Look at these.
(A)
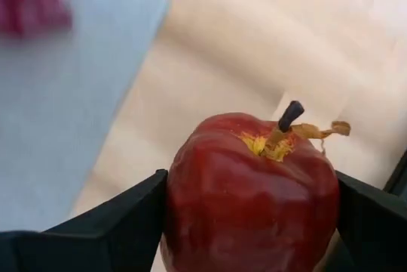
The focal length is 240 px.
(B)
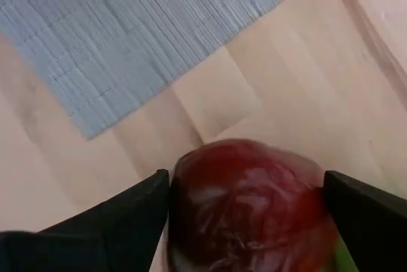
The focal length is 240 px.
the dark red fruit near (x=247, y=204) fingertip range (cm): 2.2
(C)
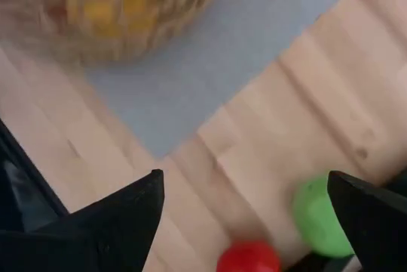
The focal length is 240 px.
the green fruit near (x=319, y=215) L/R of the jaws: right
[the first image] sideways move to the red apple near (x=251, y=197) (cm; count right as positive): -0.4
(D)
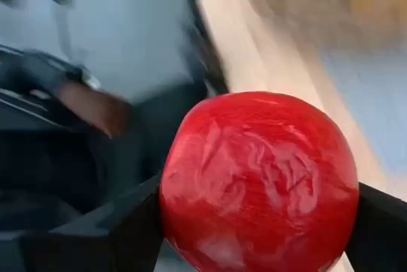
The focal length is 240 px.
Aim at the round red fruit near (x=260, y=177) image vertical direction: up
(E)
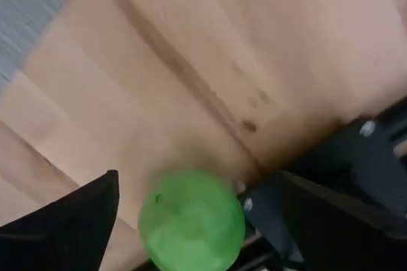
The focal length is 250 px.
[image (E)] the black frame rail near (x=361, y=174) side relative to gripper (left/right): right
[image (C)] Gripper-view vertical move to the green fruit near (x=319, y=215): down
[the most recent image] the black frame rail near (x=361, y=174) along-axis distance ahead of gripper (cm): 7.8
